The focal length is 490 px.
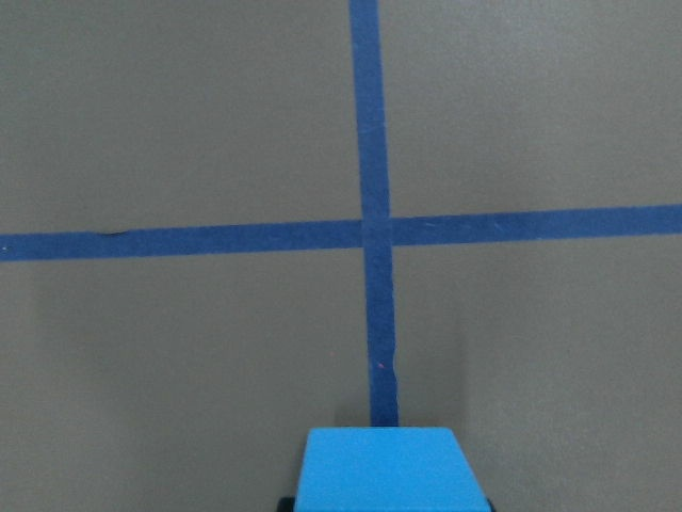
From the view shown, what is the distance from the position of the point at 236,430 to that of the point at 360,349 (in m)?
0.055

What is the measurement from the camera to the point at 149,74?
0.178 meters

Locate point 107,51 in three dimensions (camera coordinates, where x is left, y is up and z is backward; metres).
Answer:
(0.085, 0.074, -0.178)

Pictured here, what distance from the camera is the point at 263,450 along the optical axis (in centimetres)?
17.9

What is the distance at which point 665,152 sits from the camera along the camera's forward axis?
0.551 ft

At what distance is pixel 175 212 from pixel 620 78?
0.163 metres

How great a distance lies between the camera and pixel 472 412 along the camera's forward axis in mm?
174

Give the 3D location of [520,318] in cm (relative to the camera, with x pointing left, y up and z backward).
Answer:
(-6.3, -2.2, -17.2)

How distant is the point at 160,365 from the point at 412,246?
0.102m

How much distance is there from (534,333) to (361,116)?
9.7 cm

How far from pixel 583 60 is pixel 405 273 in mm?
95

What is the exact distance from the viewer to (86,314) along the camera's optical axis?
0.181 metres

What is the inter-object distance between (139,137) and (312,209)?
0.069 m

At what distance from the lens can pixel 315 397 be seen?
0.581ft

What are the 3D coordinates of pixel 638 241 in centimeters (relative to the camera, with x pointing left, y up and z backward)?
(-10.3, 0.4, -16.9)

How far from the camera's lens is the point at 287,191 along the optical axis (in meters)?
0.176

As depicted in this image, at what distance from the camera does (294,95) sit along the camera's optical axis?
175 mm

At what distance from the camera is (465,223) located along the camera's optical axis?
172 millimetres
